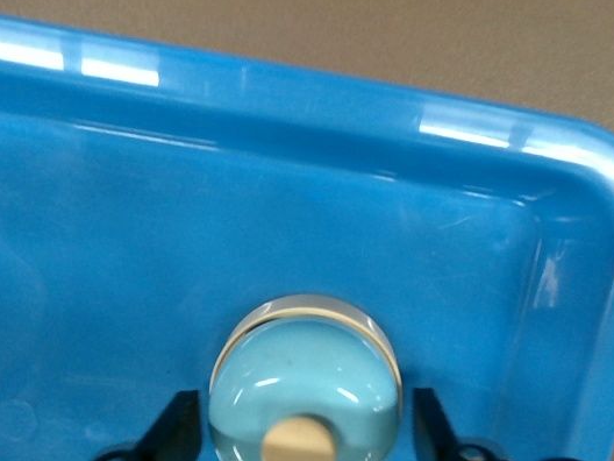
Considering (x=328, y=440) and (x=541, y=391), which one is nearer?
(x=328, y=440)

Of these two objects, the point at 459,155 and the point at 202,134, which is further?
the point at 202,134

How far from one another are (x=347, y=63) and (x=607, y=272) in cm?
10.0

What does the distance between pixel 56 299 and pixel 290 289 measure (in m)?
0.08

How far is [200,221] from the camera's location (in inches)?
5.98

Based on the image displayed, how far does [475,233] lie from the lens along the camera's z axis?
5.76 inches

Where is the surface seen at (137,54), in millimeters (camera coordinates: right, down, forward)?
(-42, -44, 116)

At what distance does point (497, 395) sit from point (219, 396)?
0.10 m

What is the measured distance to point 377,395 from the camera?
12.2 cm

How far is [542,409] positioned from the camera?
13.7 cm

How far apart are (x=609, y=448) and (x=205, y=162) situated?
0.15 metres

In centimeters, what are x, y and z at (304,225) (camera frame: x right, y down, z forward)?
(-0.1, -0.2, 15.0)

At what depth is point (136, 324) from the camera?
0.16 m

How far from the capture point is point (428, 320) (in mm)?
152

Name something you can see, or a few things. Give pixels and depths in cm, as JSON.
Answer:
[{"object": "blue bell", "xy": [306, 409], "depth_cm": 11.9}, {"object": "tray floor", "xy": [100, 252], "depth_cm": 15.5}]

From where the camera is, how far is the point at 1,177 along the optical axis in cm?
15.4

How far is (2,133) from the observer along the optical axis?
151 mm
